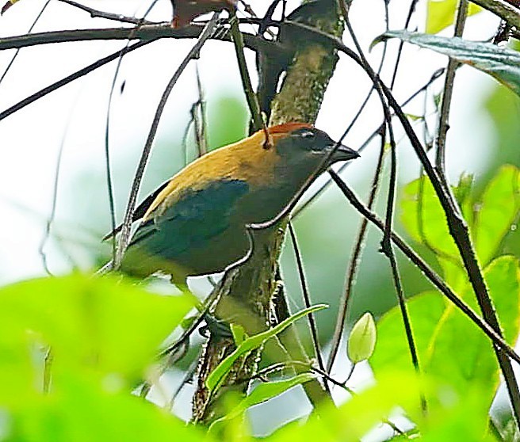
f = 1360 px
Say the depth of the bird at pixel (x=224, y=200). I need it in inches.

28.5 inches.

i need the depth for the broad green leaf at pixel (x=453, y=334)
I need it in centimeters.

51.4 centimeters.

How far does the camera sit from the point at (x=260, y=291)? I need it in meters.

0.589 meters.

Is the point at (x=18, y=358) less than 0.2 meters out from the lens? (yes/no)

No.

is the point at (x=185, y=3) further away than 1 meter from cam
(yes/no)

No.

